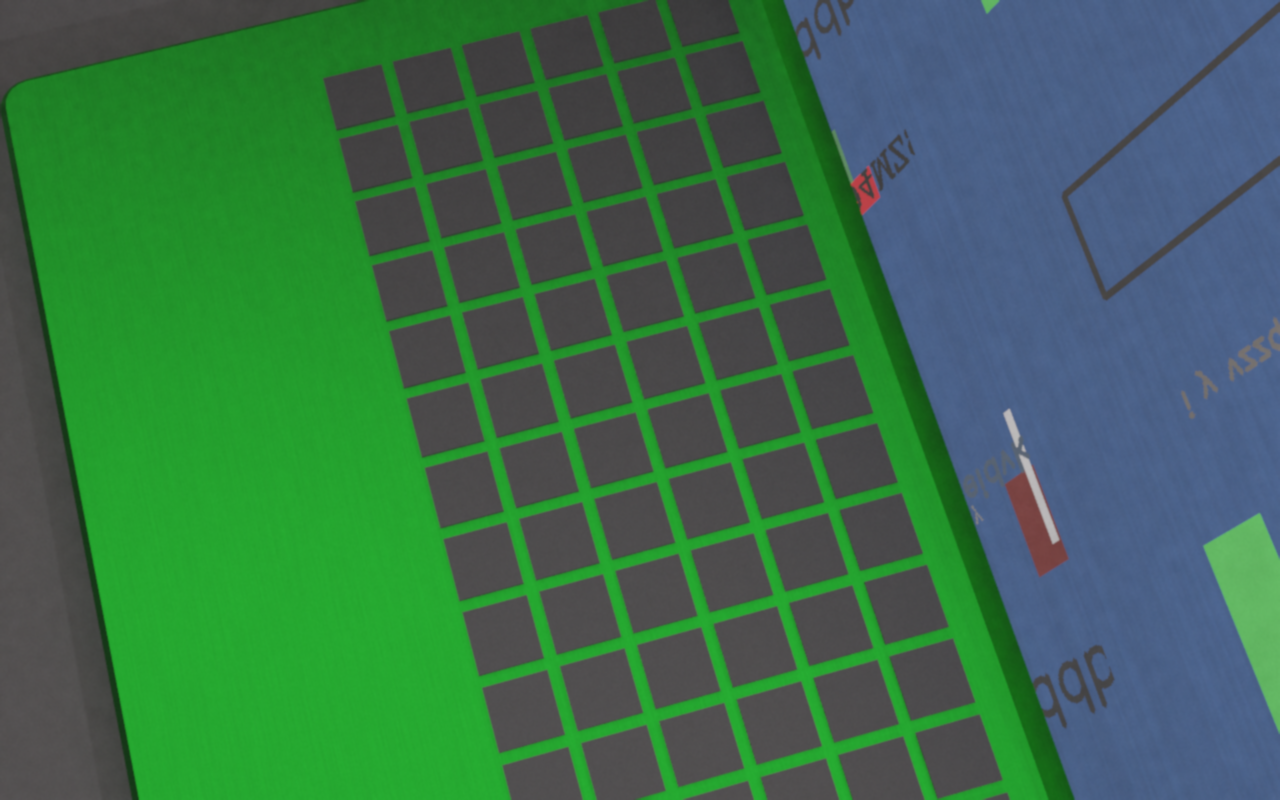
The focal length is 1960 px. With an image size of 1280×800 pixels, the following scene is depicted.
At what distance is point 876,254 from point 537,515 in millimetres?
109

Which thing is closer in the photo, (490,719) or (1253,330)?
(1253,330)

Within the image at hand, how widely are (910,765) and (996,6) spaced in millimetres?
176

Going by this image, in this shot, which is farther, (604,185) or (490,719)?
(604,185)

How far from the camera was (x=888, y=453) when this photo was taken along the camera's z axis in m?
0.484

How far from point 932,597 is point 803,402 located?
0.191ft

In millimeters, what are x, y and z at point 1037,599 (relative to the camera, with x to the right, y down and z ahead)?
(92, 46, 451)

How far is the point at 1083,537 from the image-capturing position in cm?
43.6

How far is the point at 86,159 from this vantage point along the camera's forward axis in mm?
511

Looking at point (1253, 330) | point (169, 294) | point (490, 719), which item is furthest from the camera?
point (169, 294)

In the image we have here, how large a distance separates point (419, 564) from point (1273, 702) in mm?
198

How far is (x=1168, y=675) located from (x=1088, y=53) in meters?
0.135

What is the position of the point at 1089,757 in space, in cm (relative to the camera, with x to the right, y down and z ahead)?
(10.1, 8.0, 44.0)

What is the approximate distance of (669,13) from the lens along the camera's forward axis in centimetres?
53.0

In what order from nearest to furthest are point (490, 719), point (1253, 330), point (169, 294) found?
point (1253, 330), point (490, 719), point (169, 294)

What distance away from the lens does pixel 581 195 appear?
50.9 centimetres

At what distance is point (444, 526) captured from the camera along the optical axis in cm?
47.5

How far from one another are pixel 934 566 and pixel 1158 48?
0.449 ft

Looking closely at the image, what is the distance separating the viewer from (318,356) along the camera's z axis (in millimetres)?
492

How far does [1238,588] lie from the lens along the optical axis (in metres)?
0.398

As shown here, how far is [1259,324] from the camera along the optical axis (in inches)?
15.28

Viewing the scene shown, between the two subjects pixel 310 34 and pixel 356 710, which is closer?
pixel 356 710

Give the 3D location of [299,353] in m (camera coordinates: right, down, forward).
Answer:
(-0.086, -0.012, 0.492)
